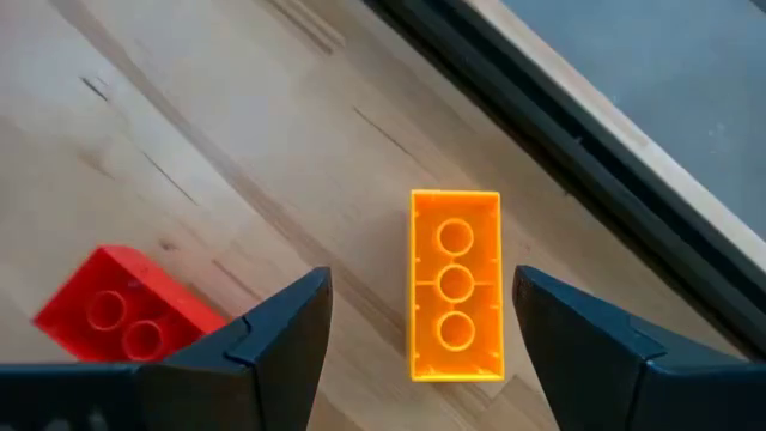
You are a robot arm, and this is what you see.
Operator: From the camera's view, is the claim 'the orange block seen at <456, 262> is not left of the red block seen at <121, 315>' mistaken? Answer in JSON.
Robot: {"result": "no"}
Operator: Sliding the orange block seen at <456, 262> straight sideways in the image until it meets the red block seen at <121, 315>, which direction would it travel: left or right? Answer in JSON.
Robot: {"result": "left"}
